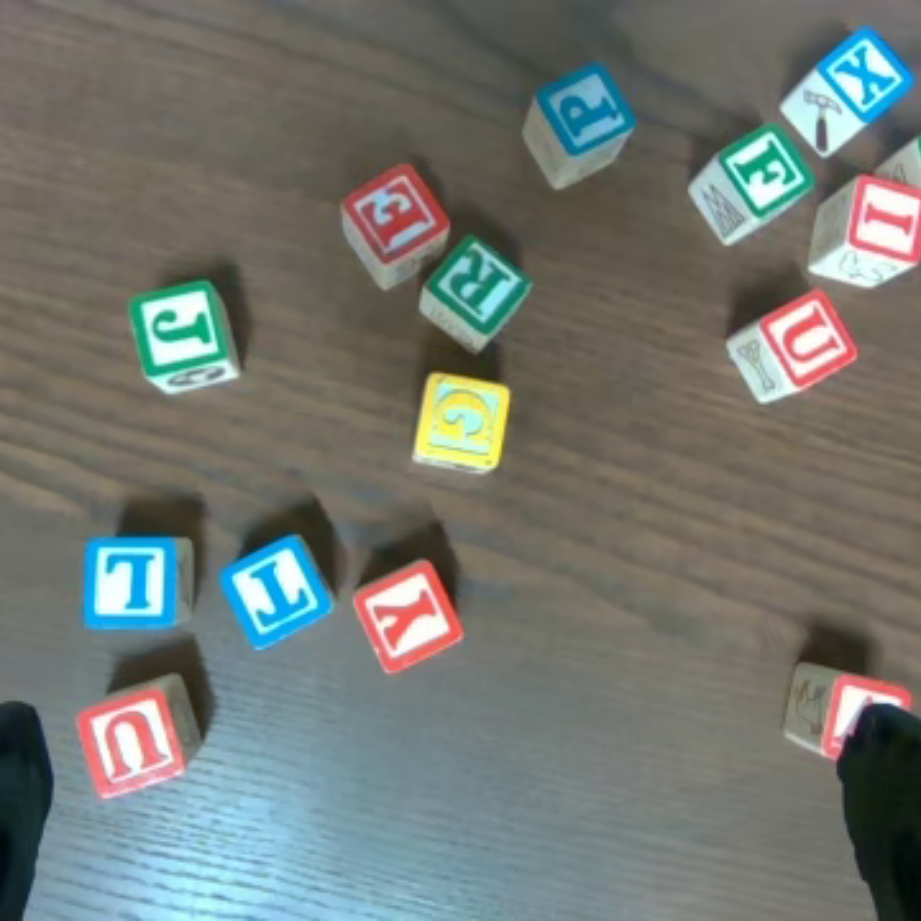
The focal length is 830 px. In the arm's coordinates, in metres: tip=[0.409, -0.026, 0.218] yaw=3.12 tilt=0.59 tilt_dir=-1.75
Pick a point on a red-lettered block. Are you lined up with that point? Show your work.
Red-lettered block: pixel (408, 612)
Going straight down, the gripper lands at: (378, 628)
Offset right in the picture ≈ 0.010 m
Offset up in the picture ≈ 0.005 m
Picture right, in the arm's axes = (cos(yaw), sin(yaw)) = (cos(3.12), sin(3.12)) = (-1.000, 0.022)
Picture up, in the arm's axes = (-sin(yaw), cos(yaw)) = (-0.022, -1.000)
Move = offset right * picture right + offset up * picture up = 0.010 * (-1.000, 0.022) + 0.005 * (-0.022, -1.000) = (-0.010, -0.005) m
Goal = tip + move = (0.409, -0.026) + (-0.010, -0.005) = (0.399, -0.031) m
Length of the move = sqrt((-0.010)^2 + (-0.005)^2) = 0.011 m
Lined up (within 0.02 m)? 0.011 < 0.02, so yes
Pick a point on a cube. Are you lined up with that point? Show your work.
Cube: pixel (753, 180)
Going straight down, the gripper lands at: (378, 628)
Offset right in the picture ≈ 0.137 m
Offset up in the picture ≈ 0.166 m
Picture right, in the arm's axes = (cos(yaw), sin(yaw)) = (cos(3.12), sin(3.12)) = (-1.000, 0.022)
Picture up, in the arm's axes = (-sin(yaw), cos(yaw)) = (-0.022, -1.000)
Move = offset right * picture right + offset up * picture up = 0.137 * (-1.000, 0.022) + 0.166 * (-0.022, -1.000) = (-0.141, -0.163) m
Goal = tip + move = (0.409, -0.026) + (-0.141, -0.163) = (0.268, -0.189) m
Length of the move = sqrt((-0.141)^2 + (-0.163)^2) = 0.216 m
Lined up (within 0.02 m)? 0.216 >= 0.02, so no
